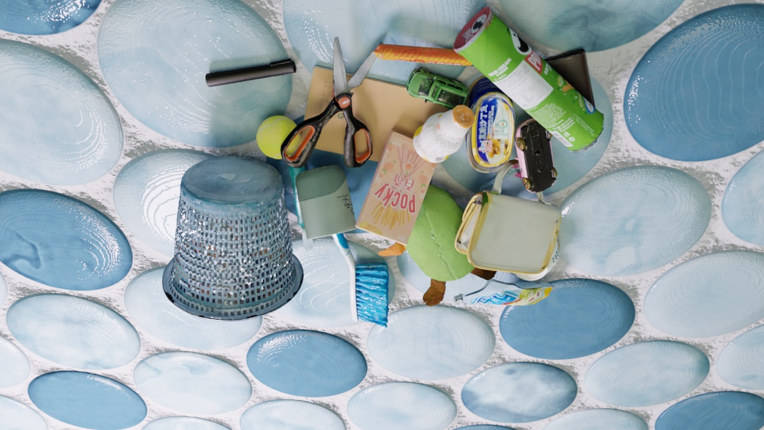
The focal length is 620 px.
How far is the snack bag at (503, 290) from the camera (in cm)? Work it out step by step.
Endpoints: (457, 295), (543, 299)
Real span ~ 15.7 cm
Span in pixels = sqrt((543 - 457)**2 + (299 - 295)**2) = 86 px
Distance = focal length * real span / span in pixels = 620 * 15.7 / 86 = 113.2 cm
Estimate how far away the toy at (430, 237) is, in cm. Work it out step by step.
Endpoints: (423, 199), (494, 275)
Real span ~ 17.9 cm
Span in pixels = sqrt((494 - 423)**2 + (275 - 199)**2) = 104 px
Distance = focal length * real span / span in pixels = 620 * 17.9 / 104 = 106.7 cm
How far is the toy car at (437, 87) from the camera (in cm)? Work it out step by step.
Endpoints: (408, 79), (466, 100)
Real span ~ 8.9 cm
Span in pixels = sqrt((466 - 408)**2 + (100 - 79)**2) = 62 px
Distance = focal length * real span / span in pixels = 620 * 8.9 / 62 = 89.0 cm
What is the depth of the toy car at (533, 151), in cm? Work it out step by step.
Endpoints: (529, 118), (541, 192)
Real span ~ 11.3 cm
Span in pixels = sqrt((541 - 529)**2 + (192 - 118)**2) = 75 px
Distance = focal length * real span / span in pixels = 620 * 11.3 / 75 = 93.4 cm
